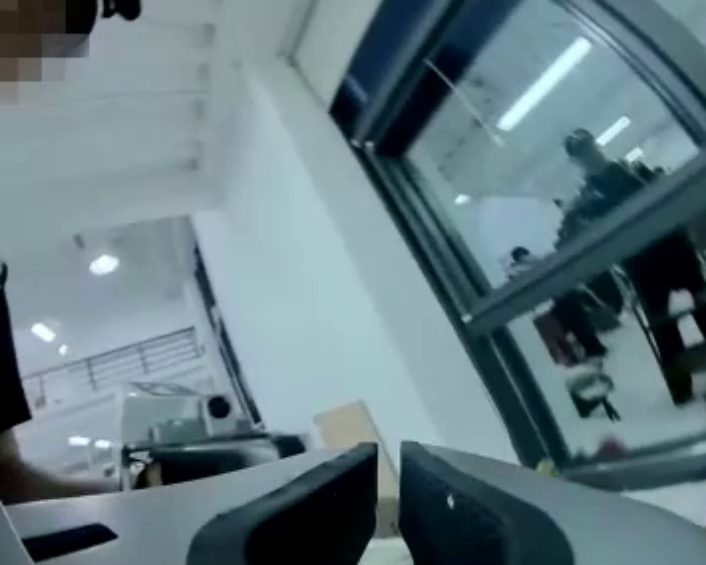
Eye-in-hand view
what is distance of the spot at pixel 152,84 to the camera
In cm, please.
144.4 cm
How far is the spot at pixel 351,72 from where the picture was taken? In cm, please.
108.5 cm
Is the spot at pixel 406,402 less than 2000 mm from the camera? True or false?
true
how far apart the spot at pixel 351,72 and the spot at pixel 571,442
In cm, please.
169.9 cm
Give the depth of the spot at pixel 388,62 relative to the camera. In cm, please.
95.9 cm
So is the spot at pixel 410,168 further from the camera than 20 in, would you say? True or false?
true
